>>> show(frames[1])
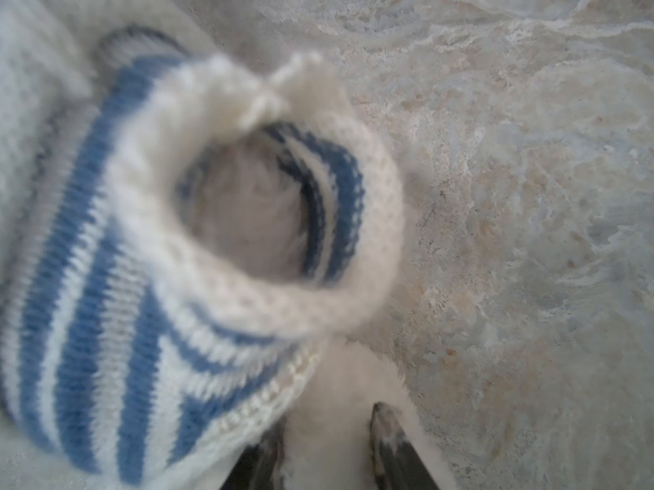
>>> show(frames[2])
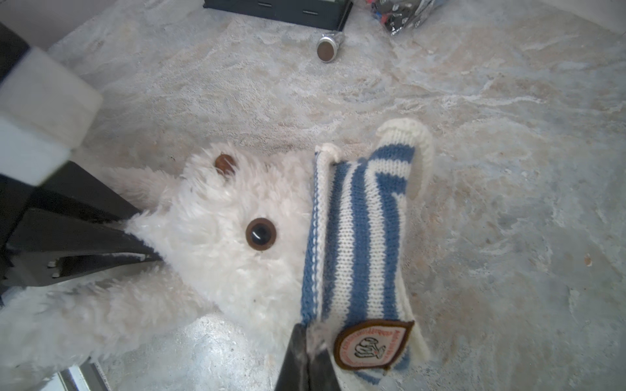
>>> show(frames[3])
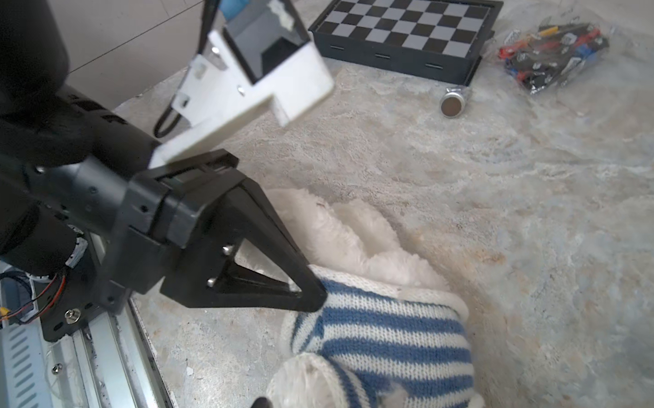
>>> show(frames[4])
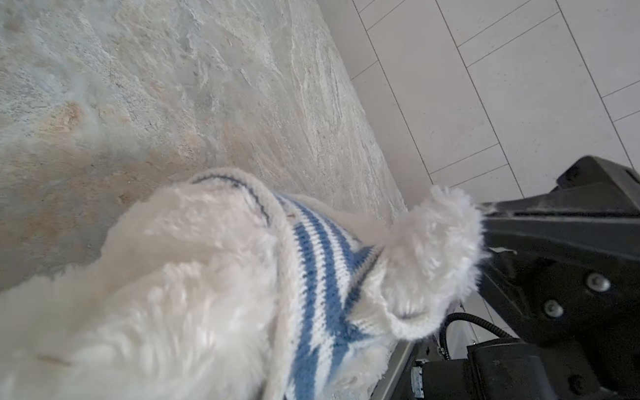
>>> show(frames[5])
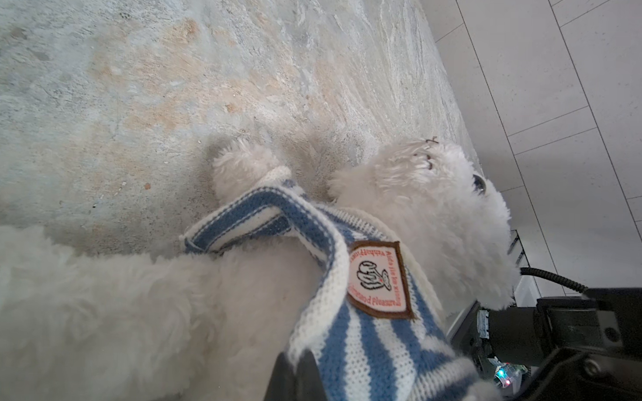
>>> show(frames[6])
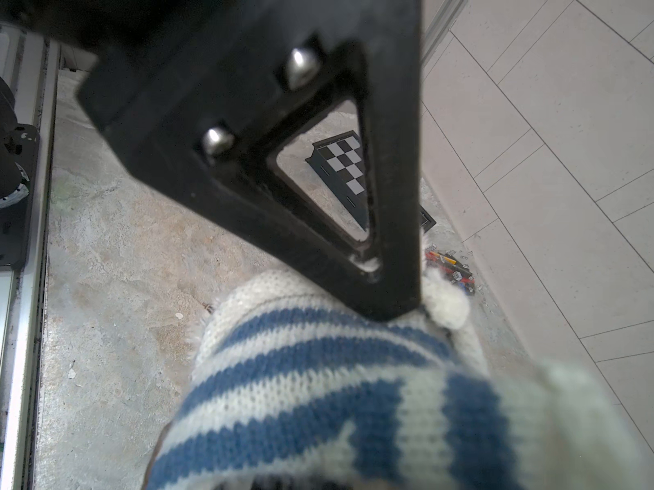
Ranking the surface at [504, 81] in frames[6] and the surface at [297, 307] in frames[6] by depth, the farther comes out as the surface at [504, 81] in frames[6].
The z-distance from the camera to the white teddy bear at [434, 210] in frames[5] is 18.0 cm.
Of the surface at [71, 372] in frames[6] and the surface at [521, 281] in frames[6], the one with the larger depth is the surface at [521, 281] in frames[6].
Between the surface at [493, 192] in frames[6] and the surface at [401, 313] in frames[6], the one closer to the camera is the surface at [401, 313] in frames[6].
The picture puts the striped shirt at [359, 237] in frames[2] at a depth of 9.7 cm.
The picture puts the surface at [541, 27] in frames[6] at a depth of 55.3 cm.
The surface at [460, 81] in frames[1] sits 21.3 cm from the camera.
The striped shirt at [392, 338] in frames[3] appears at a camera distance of 15.9 cm.
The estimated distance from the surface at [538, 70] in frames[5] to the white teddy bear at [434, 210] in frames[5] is 56.5 cm.
